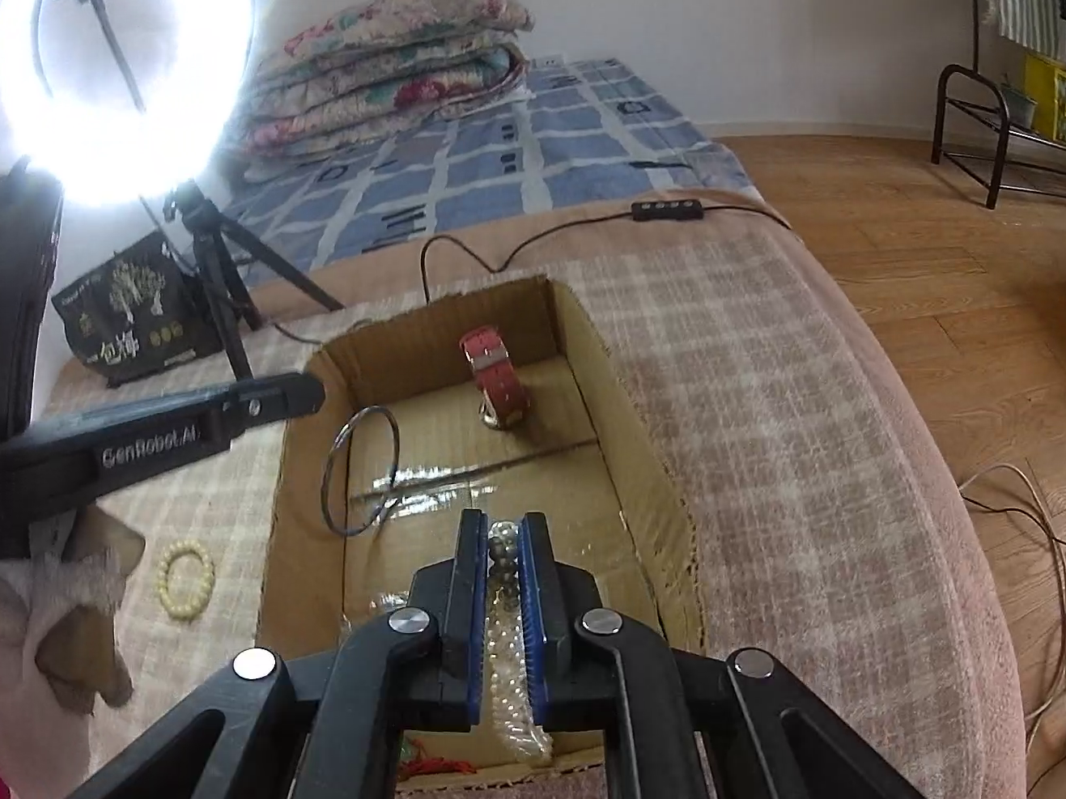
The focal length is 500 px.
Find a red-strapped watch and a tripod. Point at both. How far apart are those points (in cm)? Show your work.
Red-strapped watch: pixel (504, 405), depth ≈ 26.0 cm
Tripod: pixel (189, 204), depth ≈ 33.1 cm
Difference in the image plane ≈ 29.9 cm
Depth difference = 33.1 - 26.0 = 7.1 cm
Straight-line distance = √(difference in the image plane² + depth difference²) = √(29.9² + 7.1²) = 30.7 cm
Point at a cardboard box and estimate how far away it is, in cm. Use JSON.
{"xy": [580, 460], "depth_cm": 27.0}
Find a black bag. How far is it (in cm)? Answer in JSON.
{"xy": [135, 317], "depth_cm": 44.2}
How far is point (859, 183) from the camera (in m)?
1.00
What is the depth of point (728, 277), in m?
0.35
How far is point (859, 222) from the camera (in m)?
0.89
